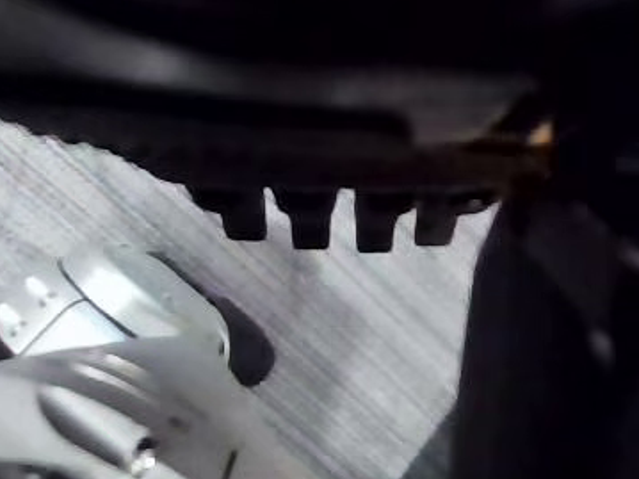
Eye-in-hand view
Prompt: Checking: how far is the spot at pixel 6,225 from my camera right now (mm)? Just the number.
Response: 552

Prompt: Checking: how far is the spot at pixel 292,365 from my camera right now (mm)? Just the number.
Response: 630

Prompt: Checking: how far is the spot at pixel 563,212 from my camera right now (mm)? Just the number.
Response: 54

Prompt: Checking: how far is the spot at pixel 38,456 from my camera right now (mm)? Just the number.
Response: 83

Prompt: Checking: how far is the spot at pixel 506,212 from my camera right now (mm)? Just the number.
Response: 64

Prompt: Checking: how far is the spot at pixel 415,371 from my camera right now (mm)? Just the number.
Response: 684

Prompt: Give me the range from the camera to the spot at pixel 305,401. Measure in mm. Just the number.
Response: 635

Prompt: How far apart, point to point, are the spot at pixel 506,212 and the spot at pixel 563,212 (mm)? Just the number.
Response: 10

